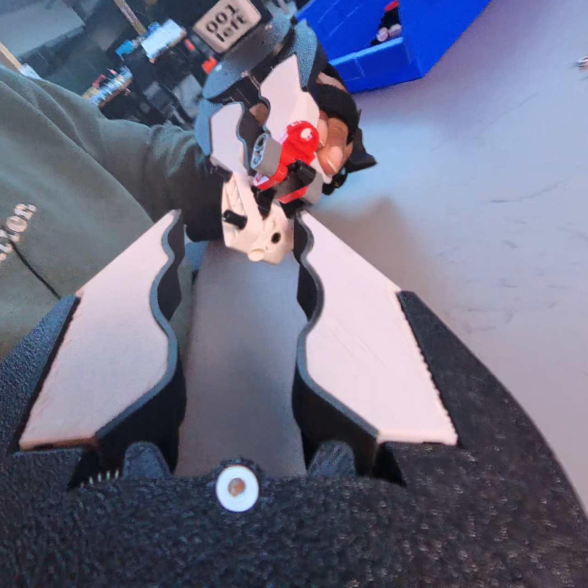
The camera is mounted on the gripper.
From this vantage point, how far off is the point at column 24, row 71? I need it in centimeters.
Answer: 409 centimeters
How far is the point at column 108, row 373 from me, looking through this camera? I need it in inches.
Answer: 3 inches
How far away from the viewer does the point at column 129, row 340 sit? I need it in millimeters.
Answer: 77 millimeters
